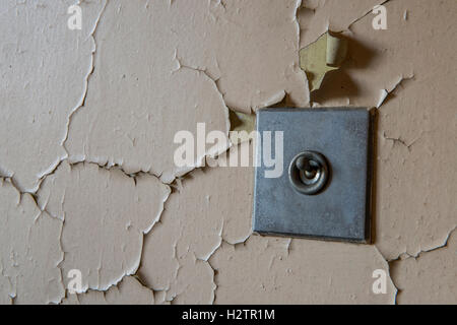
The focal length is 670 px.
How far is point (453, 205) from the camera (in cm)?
43.5
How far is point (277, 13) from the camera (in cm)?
47.1
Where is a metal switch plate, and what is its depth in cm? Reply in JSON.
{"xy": [341, 181], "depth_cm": 45.3}
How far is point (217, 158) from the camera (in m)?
0.488
